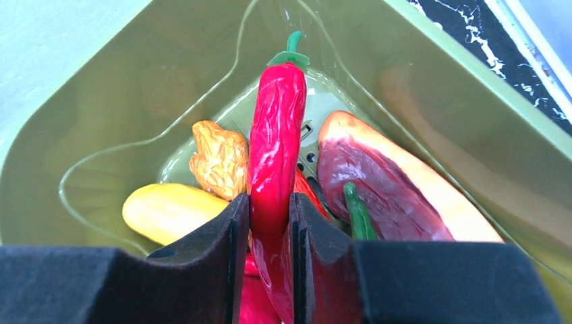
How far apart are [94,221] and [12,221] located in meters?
0.058

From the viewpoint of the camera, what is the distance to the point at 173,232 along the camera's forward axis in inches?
9.88

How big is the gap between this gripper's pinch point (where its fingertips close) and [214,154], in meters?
0.155

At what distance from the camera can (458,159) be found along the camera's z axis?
21.2cm

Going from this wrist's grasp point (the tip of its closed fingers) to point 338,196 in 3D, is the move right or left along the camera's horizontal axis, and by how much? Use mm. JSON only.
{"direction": "right", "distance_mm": 54}

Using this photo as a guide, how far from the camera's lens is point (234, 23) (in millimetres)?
234

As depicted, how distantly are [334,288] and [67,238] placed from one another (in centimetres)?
24.2

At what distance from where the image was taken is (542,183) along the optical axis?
152mm

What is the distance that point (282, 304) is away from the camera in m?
0.147

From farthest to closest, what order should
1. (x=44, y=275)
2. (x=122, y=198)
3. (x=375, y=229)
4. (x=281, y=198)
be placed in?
1. (x=122, y=198)
2. (x=375, y=229)
3. (x=281, y=198)
4. (x=44, y=275)

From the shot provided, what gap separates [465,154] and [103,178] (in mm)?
290

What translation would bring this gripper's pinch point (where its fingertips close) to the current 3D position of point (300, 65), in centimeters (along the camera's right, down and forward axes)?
(1.6, -7.1, 0.9)

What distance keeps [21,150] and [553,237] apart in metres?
0.347

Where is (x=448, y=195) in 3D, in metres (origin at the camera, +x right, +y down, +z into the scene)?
(0.125, 0.023, 0.224)

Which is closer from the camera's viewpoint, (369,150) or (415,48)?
(415,48)

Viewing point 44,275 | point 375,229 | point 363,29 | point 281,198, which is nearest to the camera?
point 44,275

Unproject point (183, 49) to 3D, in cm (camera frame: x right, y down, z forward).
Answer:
(-8.0, -9.0, 22.6)

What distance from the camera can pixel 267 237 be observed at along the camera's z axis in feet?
0.461

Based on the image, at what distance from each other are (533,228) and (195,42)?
10.85 inches

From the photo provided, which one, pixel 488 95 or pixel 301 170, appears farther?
pixel 301 170

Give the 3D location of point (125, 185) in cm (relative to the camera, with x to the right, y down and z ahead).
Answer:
(-15.5, 2.0, 28.0)

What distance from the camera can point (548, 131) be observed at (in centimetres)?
12.6

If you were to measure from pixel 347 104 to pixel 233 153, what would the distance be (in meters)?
0.123

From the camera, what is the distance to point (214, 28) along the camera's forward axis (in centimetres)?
22.8

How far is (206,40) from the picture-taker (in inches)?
9.14

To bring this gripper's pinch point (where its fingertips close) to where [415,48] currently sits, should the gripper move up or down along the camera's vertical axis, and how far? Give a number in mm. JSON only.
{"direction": "up", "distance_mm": 81}

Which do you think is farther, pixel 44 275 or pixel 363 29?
pixel 363 29
